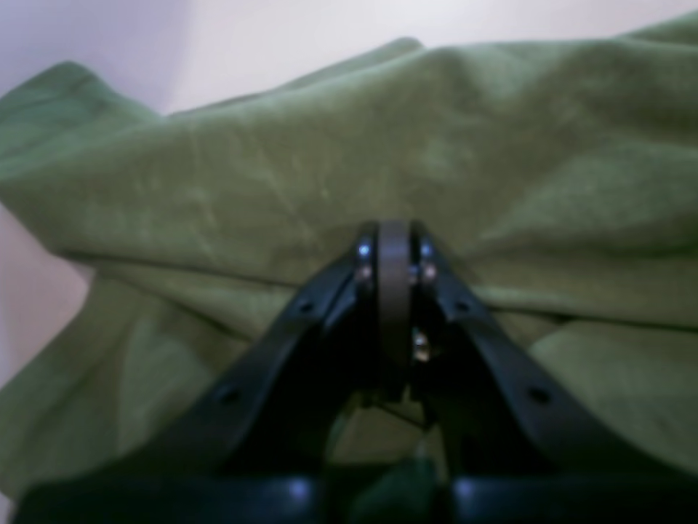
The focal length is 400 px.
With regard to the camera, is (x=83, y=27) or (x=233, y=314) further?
(x=83, y=27)

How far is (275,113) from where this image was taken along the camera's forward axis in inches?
5.02

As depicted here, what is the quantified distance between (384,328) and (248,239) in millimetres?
57

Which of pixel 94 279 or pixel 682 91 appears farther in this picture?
pixel 94 279

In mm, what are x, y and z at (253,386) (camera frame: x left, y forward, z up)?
(15, 66, -20)

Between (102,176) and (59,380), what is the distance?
0.218 ft

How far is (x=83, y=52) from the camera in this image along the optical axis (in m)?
0.178

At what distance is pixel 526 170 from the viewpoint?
11.6 cm

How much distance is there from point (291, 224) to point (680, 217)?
0.113 metres

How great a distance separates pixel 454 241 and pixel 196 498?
0.096 metres

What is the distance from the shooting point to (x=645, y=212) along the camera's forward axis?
0.102 metres

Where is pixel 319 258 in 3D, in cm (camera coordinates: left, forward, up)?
(0.9, 12.6, 0.1)

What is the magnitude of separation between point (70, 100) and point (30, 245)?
0.184 ft

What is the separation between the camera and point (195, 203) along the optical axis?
132mm

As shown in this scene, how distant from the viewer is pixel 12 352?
150 millimetres

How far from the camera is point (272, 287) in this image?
128mm

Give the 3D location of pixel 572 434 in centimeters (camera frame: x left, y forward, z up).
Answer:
(-3.2, 5.3, -2.4)

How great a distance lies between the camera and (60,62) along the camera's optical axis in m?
0.164

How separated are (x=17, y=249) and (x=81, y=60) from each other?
0.082 m

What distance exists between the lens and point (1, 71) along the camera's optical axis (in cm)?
19.2
